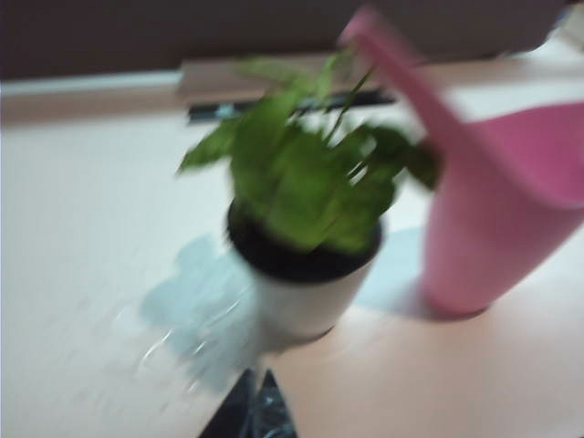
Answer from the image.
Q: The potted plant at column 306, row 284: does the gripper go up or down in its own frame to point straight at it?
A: down
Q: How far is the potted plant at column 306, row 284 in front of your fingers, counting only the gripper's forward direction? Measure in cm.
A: 19.1
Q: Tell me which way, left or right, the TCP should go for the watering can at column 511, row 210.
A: right
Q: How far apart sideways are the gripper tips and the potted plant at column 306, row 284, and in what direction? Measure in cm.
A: 1.2 right
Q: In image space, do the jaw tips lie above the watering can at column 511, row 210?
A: no
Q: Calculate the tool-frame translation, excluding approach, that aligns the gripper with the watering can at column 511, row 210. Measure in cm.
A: 16.2 right and 6.2 down
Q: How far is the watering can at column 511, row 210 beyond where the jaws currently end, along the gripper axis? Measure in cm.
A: 20.7
